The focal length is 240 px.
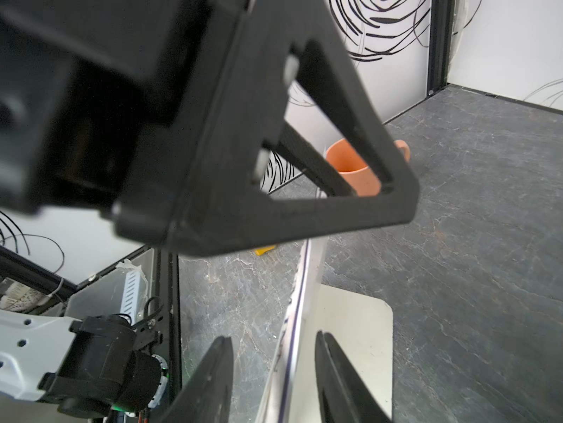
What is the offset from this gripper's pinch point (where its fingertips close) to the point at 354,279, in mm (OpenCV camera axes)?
(107, 40, 247)

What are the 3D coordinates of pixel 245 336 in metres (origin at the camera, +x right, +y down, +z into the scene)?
(-0.053, 0.169, 0.343)

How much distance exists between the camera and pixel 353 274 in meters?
0.348

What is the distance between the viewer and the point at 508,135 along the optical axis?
1.334ft

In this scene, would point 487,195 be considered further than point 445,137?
No

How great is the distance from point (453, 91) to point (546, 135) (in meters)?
0.204

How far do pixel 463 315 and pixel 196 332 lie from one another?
364 millimetres

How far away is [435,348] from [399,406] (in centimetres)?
6.8

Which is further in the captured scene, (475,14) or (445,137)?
(475,14)

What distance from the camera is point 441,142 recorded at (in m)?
0.450

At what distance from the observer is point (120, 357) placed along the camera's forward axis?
10.52 inches

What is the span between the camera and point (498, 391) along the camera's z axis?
0.750 ft

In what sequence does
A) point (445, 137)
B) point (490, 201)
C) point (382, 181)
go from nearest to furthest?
1. point (382, 181)
2. point (490, 201)
3. point (445, 137)

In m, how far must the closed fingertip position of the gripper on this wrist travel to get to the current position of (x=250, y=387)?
0.261

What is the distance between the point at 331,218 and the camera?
0.066m

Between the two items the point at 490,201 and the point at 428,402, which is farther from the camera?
the point at 490,201

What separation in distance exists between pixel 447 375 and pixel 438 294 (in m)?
0.081

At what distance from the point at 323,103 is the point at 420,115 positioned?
55.5 centimetres

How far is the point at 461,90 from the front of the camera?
524mm

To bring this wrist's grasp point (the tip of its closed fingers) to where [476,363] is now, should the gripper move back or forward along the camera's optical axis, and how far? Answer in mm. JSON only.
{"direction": "forward", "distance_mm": 150}

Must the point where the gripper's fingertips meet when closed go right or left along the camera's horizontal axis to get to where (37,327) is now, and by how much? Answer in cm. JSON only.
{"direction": "left", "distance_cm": 24.6}

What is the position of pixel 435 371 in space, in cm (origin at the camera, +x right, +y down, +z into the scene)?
(16.0, 15.4, 25.2)

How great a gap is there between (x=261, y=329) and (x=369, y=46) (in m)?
0.556

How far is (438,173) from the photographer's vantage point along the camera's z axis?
40.8 cm

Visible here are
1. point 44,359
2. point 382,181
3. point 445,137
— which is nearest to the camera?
point 382,181

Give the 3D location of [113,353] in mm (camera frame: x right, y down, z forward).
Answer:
(-190, 149, 259)

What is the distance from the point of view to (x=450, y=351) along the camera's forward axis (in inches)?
10.15
